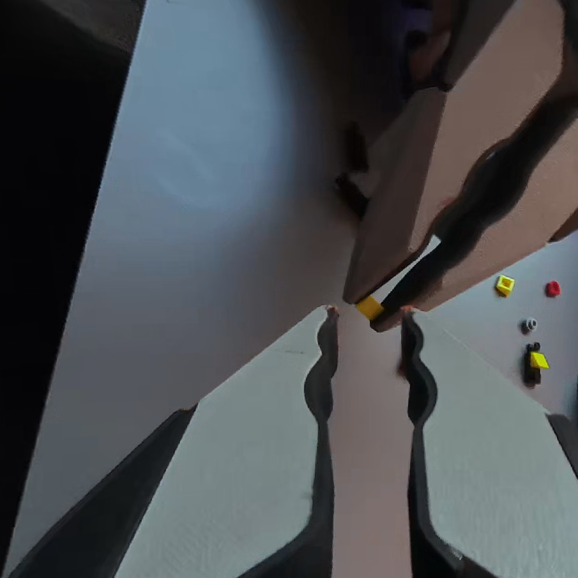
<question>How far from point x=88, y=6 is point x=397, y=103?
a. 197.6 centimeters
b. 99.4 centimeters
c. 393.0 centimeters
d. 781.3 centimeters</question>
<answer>b. 99.4 centimeters</answer>
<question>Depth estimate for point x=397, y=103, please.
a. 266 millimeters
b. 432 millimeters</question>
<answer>a. 266 millimeters</answer>
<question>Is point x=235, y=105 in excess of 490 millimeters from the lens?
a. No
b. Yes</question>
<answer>a. No</answer>
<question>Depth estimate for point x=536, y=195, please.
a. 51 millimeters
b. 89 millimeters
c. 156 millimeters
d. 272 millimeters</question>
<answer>c. 156 millimeters</answer>
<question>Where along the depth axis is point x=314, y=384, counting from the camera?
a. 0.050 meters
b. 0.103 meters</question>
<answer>b. 0.103 meters</answer>
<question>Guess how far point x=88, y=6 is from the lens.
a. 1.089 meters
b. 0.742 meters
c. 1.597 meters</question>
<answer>a. 1.089 meters</answer>
